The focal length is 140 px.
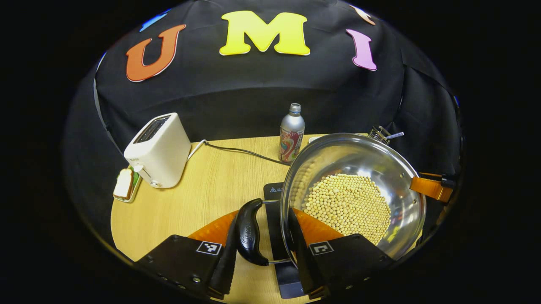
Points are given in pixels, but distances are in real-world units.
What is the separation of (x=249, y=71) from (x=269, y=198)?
0.478m

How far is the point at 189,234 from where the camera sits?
208 mm

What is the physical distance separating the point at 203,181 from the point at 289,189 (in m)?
0.285

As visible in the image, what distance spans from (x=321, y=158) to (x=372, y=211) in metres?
0.140

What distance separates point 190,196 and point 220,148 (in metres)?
0.205

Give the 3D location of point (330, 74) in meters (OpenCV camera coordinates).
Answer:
(0.261, -0.389, 0.439)

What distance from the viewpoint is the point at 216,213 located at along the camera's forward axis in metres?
0.258

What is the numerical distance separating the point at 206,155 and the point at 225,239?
1.236 ft

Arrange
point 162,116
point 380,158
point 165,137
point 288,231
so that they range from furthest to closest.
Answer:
point 162,116, point 165,137, point 380,158, point 288,231

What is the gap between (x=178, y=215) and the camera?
242 mm

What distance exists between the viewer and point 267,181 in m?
0.344

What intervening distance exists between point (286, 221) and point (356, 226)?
12.9 cm

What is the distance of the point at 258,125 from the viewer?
0.566m

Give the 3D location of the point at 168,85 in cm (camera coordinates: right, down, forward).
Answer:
(-39.0, -30.6, 33.9)

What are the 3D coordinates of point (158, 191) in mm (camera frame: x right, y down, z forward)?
(-324, 121, 283)

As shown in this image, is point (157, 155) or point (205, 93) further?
point (205, 93)

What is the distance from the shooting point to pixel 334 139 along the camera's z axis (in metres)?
0.174

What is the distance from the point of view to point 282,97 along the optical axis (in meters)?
0.499

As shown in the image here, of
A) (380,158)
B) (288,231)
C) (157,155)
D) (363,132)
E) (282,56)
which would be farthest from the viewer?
(363,132)

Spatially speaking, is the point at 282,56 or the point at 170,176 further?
the point at 282,56

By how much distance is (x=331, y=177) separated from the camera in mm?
200

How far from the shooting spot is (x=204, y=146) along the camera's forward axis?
0.440 metres
